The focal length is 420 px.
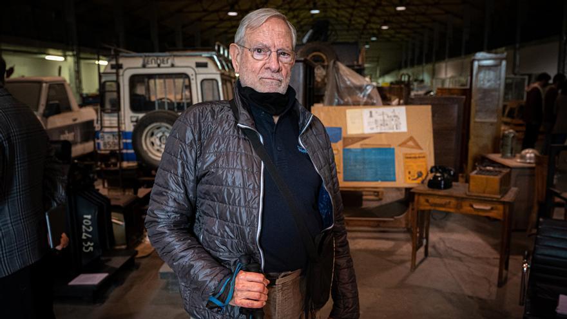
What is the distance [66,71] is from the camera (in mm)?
14961

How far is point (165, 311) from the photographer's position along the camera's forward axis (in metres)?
3.27

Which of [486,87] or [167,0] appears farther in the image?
[167,0]

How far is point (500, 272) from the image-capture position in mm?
3529

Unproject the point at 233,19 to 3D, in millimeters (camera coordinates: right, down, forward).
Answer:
(-2777, -7775, 23297)

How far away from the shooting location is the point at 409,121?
4.53 meters

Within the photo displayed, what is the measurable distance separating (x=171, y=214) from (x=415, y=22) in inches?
1030

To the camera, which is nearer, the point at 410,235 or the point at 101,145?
the point at 410,235

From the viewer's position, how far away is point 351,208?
5664 millimetres

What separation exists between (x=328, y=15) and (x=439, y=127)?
2277 centimetres

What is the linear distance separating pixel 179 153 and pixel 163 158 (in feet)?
0.22

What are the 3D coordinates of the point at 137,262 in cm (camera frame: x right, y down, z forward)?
(-146, 103, 420)

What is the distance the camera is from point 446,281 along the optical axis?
12.1 ft

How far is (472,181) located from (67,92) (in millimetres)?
6729

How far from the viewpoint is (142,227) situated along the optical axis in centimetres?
484

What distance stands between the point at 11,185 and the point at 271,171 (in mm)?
1298

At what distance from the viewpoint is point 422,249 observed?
177 inches

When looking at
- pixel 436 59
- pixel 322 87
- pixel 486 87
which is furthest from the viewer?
pixel 436 59

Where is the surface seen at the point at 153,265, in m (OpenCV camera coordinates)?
(-1.29, 1.04, 4.13)

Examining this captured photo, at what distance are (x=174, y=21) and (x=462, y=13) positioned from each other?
1399 centimetres

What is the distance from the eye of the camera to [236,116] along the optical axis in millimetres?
1459

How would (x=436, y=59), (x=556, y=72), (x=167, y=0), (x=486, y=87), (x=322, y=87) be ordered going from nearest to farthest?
(x=486, y=87) < (x=322, y=87) < (x=556, y=72) < (x=167, y=0) < (x=436, y=59)
